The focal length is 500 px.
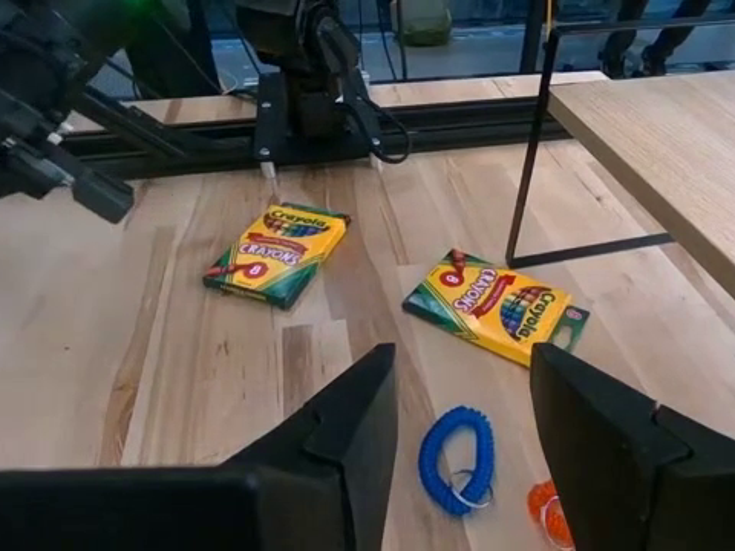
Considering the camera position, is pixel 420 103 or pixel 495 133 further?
pixel 420 103

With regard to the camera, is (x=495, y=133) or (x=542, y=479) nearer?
(x=542, y=479)

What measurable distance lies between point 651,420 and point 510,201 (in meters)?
0.41

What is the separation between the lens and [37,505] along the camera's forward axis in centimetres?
3.9

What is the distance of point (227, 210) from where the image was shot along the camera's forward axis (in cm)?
46.2

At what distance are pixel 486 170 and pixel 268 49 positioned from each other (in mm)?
231

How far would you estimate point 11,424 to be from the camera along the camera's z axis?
0.31 meters

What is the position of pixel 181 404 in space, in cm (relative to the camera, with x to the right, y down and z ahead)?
(-11.1, 7.8, 31.3)

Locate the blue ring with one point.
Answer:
(460,458)

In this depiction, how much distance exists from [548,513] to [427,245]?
227 mm

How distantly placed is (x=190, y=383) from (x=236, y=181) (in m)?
0.23

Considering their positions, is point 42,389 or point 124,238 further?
point 124,238

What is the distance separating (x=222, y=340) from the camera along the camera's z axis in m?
0.35

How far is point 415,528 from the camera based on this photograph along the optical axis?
248 millimetres

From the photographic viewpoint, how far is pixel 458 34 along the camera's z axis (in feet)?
9.76

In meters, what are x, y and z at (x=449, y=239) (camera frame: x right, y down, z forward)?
(0.070, -0.030, 0.417)

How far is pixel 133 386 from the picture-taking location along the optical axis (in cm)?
32.4

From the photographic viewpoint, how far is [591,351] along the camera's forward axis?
321 millimetres
